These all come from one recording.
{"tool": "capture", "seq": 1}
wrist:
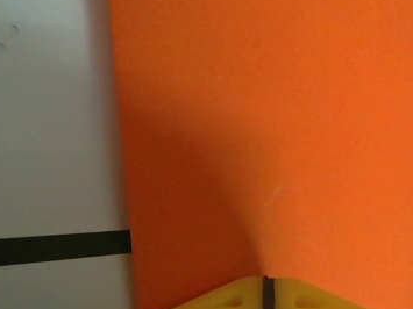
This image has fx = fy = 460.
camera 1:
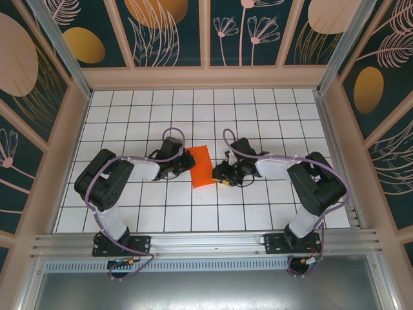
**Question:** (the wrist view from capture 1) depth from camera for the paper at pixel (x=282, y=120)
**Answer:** 3.7 in

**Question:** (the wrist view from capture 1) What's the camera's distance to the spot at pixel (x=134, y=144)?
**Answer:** 3.1 in

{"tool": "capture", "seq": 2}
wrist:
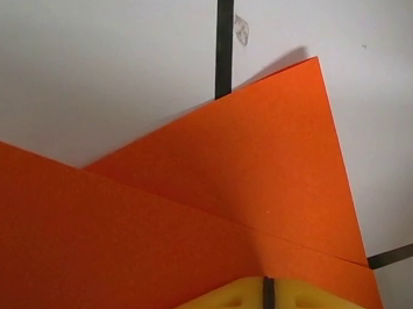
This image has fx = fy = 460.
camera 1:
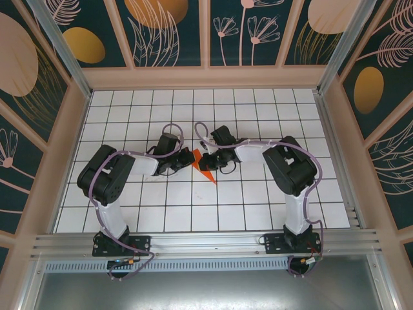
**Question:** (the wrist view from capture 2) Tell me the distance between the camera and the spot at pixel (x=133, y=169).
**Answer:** 3.1 in

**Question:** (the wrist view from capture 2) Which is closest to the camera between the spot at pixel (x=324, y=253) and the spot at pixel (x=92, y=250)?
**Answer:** the spot at pixel (x=92, y=250)

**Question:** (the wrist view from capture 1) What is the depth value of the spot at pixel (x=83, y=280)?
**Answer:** 3.0 in

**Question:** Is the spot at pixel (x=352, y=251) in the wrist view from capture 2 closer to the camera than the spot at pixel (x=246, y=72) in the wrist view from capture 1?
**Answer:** no

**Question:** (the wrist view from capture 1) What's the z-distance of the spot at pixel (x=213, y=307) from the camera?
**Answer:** 3.1 in

